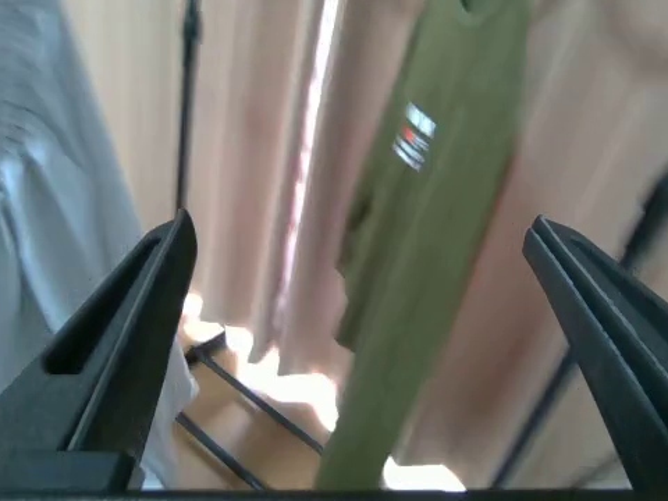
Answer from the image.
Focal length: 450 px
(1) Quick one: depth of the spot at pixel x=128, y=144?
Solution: Around 123.8 centimetres.
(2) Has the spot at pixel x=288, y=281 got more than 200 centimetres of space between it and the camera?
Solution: No.
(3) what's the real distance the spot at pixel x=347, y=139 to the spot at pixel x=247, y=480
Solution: Around 72.4 centimetres.
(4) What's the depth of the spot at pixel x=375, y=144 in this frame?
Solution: Around 75.8 centimetres.
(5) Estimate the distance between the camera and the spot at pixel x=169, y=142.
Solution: Around 109.2 centimetres.
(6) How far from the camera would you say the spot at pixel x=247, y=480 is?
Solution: Around 92.6 centimetres.
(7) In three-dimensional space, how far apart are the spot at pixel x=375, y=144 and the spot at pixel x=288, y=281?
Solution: Around 41.2 centimetres.
